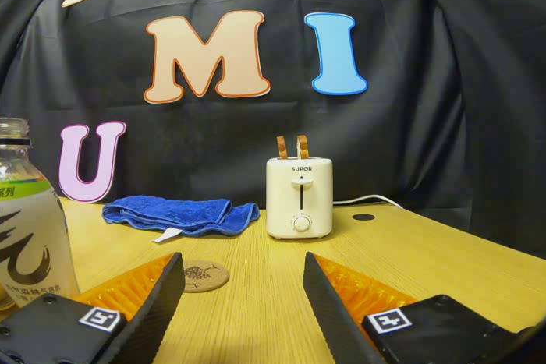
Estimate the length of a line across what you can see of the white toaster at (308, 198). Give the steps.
True size: about 12.3 cm
Endpoints: (266, 198), (332, 198)
Apparent size = 332 - 266 = 66 px
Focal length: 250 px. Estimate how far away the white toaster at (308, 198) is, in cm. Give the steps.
Depth = focal length * true size / apparent size = 250 * 12.3 / 66 = 46.6 cm
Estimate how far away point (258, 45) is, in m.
0.674
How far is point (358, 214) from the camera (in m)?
0.576
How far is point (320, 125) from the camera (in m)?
0.669
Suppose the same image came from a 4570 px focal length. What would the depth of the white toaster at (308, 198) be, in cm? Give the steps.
Depth = focal length * true size / apparent size = 4570 * 12.3 / 66 = 851.7 cm
